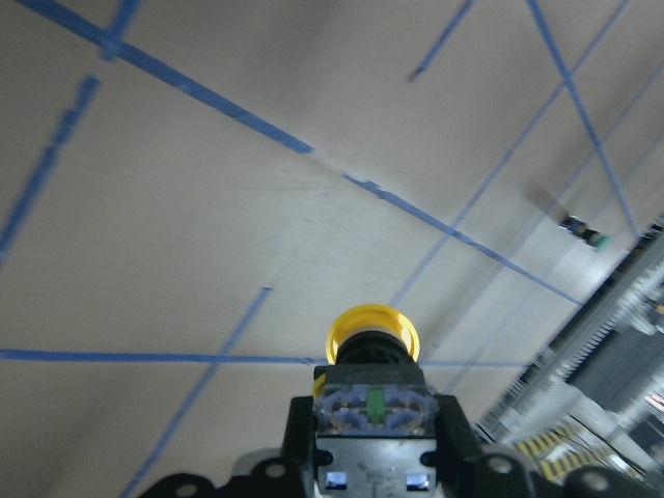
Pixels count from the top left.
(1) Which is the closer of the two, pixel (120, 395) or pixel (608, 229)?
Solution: pixel (120, 395)
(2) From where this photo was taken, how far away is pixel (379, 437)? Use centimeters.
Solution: 12.9
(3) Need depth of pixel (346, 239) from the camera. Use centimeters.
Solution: 53.1
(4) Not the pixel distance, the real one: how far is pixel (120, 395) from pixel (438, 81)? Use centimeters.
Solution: 43.1
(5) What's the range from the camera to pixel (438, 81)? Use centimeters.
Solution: 46.9
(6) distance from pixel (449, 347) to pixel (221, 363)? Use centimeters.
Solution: 53.7
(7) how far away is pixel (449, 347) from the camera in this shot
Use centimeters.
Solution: 93.2
